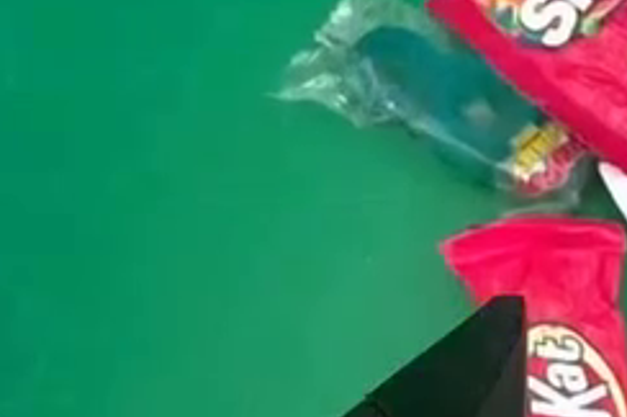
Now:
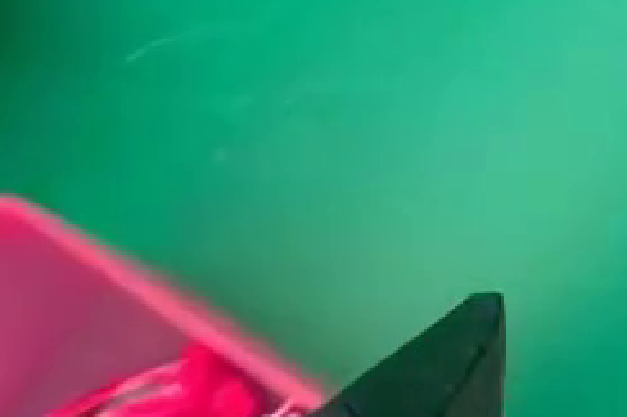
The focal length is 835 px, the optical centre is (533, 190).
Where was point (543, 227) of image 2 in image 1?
out of view
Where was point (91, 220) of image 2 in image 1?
out of view
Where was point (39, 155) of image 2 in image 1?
out of view
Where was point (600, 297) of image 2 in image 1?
out of view
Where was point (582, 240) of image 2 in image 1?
out of view
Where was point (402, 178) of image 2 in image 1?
out of view
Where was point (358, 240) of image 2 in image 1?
out of view
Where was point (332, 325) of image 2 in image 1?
out of view
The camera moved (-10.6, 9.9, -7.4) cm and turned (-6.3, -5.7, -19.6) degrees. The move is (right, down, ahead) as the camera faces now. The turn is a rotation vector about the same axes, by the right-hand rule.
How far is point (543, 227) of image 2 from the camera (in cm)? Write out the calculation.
In image 1: out of view, so can't triangulate
Estimated depth ≈ 23.6 cm
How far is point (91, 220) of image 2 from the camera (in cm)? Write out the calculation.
In image 1: out of view, so can't triangulate
Estimated depth ≈ 24.0 cm
